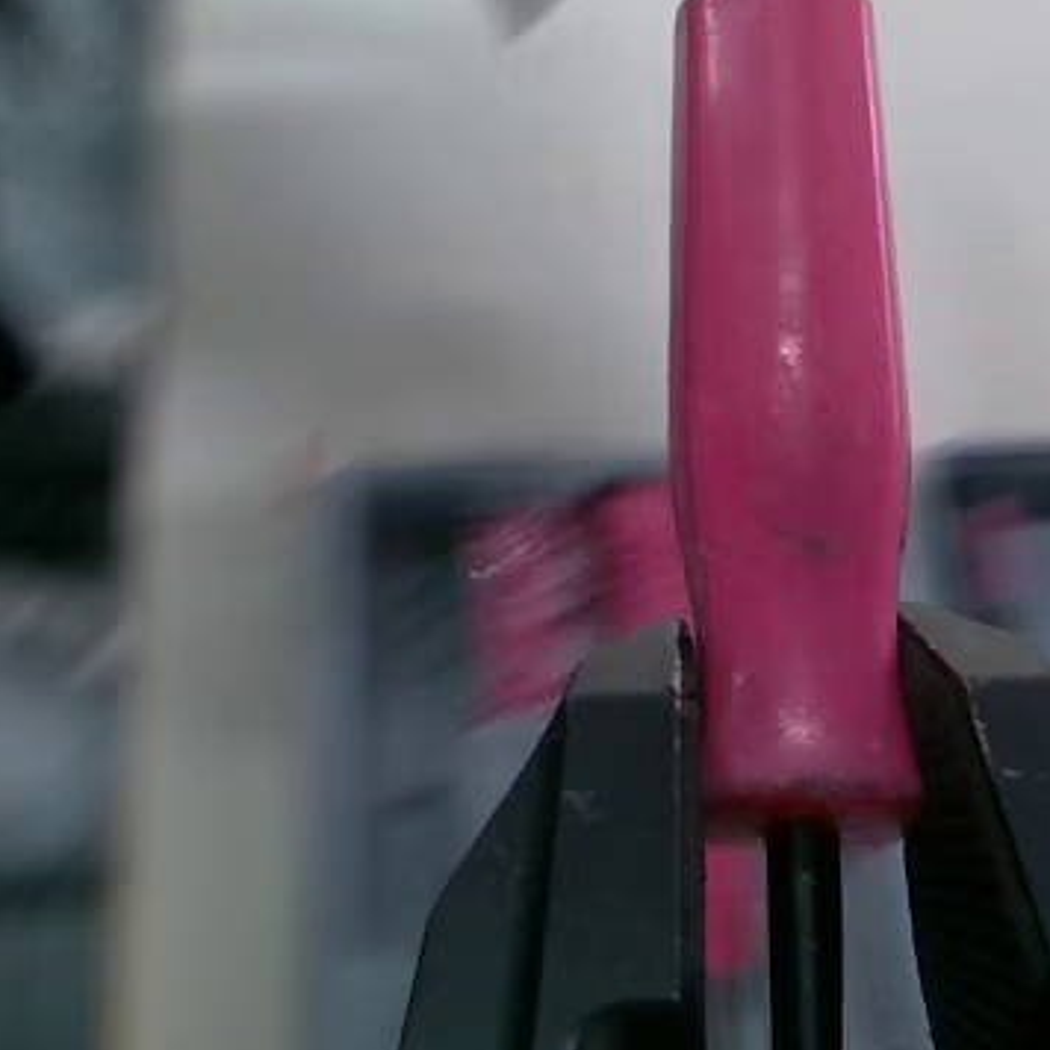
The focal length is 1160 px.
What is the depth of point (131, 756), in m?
0.231
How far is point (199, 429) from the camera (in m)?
0.268
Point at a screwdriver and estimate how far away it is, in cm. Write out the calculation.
Pixel: (788, 411)
Edges: (695, 609), (895, 603)
Size in pixels = √((895 - 695)² + (609 - 603)²) = 200 px
True size ≈ 1.6 cm
Depth = focal length × true size / size in pixels = 1160 × 1.6 / 200 = 9.3 cm
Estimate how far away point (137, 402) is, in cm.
27.1
